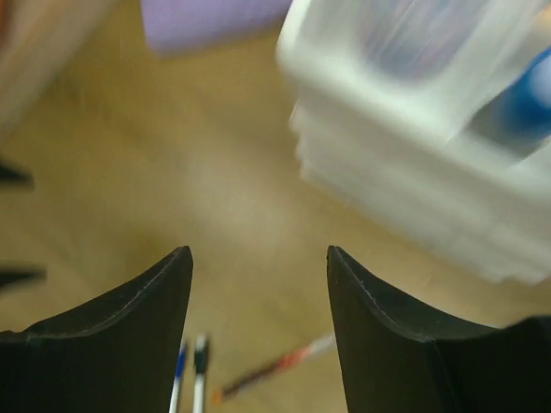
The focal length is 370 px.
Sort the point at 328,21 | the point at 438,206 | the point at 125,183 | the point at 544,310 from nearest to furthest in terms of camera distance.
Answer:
1. the point at 328,21
2. the point at 438,206
3. the point at 544,310
4. the point at 125,183

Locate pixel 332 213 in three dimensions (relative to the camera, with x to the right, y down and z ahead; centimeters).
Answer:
(6.1, 0.7, 39.3)

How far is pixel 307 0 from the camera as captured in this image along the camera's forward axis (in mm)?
180

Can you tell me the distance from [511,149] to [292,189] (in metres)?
0.252

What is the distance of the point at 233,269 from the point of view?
395 millimetres

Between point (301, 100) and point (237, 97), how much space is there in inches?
9.01

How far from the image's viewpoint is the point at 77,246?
423mm

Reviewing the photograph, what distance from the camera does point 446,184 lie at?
0.201 metres

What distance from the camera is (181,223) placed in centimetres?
41.2

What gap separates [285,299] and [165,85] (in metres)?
0.291

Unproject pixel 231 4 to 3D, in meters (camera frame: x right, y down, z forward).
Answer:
(-0.051, -0.234, 0.420)

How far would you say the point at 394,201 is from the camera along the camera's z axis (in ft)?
0.954

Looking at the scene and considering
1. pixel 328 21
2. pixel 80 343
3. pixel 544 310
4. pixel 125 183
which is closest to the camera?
pixel 80 343

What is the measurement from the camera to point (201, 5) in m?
0.418

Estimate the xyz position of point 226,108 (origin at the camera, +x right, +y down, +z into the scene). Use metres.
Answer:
(-0.058, -0.114, 0.429)

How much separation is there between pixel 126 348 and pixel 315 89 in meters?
0.156

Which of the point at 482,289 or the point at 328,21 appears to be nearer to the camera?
the point at 328,21

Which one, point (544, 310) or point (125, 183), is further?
point (125, 183)

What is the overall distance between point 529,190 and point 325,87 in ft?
0.344

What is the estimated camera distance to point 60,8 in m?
0.438

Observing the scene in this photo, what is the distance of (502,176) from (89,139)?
440mm

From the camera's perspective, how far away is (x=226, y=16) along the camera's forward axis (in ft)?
1.394

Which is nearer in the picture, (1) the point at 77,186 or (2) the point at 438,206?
(2) the point at 438,206
